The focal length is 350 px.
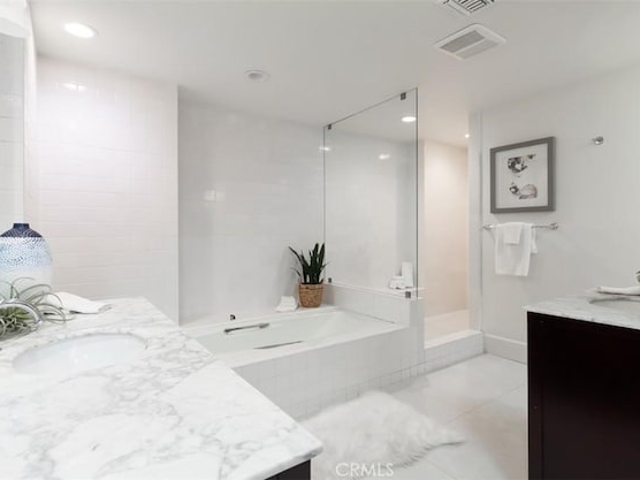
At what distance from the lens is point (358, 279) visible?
363 centimetres

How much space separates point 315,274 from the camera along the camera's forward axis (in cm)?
354

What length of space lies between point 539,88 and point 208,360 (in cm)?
311

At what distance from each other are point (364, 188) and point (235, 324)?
1.92m

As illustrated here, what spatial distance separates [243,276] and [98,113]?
1.74 meters

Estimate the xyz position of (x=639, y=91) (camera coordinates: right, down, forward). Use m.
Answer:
(2.20, -1.02, 2.29)

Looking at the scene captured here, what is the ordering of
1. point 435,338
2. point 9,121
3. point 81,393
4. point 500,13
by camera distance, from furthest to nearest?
point 435,338 → point 500,13 → point 9,121 → point 81,393

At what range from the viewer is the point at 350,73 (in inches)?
98.5

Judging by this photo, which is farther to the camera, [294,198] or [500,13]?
[294,198]

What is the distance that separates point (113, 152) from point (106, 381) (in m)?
2.20

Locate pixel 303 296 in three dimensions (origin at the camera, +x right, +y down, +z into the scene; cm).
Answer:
(-16, 56, 346)

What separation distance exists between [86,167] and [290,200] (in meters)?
1.78

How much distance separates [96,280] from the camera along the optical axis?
8.12 ft

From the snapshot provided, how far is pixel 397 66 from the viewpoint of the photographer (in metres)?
2.38

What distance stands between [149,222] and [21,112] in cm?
114

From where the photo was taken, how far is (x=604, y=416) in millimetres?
1244

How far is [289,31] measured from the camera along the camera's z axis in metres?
2.00

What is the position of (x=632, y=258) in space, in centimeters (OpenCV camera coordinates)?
(220, 13, 234)

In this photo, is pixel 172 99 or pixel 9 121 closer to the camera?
pixel 9 121

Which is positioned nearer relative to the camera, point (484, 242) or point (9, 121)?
point (9, 121)

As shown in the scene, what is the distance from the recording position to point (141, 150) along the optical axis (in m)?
2.61

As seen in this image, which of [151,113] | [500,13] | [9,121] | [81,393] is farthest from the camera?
[151,113]

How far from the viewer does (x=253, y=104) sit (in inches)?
123
